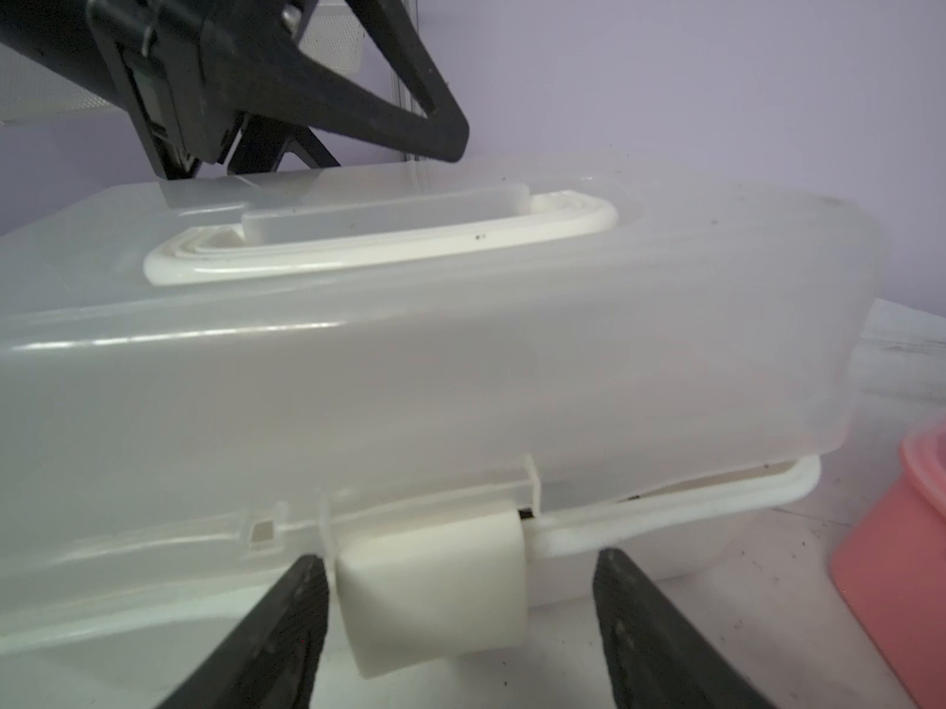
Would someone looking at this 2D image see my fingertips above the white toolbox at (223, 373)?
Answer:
no
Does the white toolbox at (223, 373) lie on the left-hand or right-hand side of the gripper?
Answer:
left
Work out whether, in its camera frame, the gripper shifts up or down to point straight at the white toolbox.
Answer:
up
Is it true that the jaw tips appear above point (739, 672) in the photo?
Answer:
yes
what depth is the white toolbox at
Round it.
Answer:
8 cm
